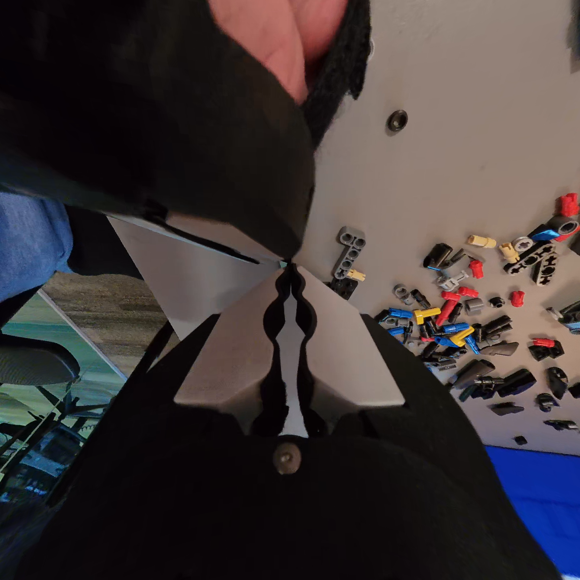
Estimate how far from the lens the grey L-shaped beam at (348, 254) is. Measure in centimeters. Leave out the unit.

14.4

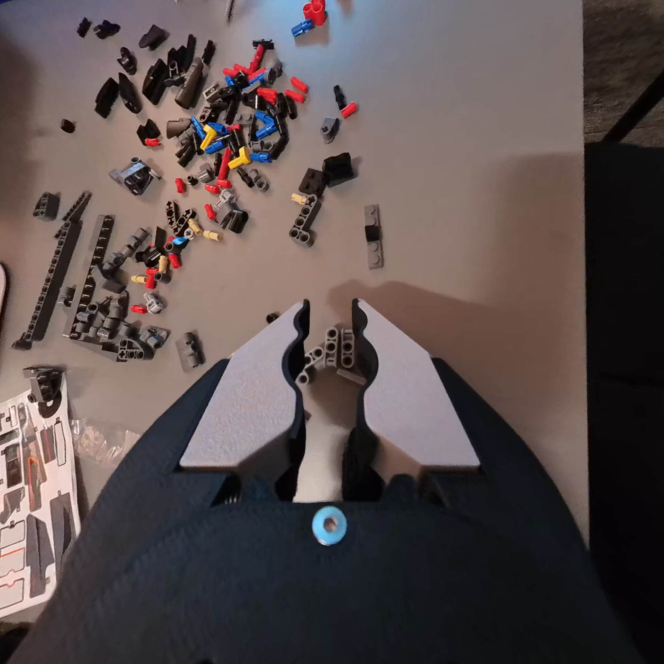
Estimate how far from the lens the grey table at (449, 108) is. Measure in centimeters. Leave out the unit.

17.0

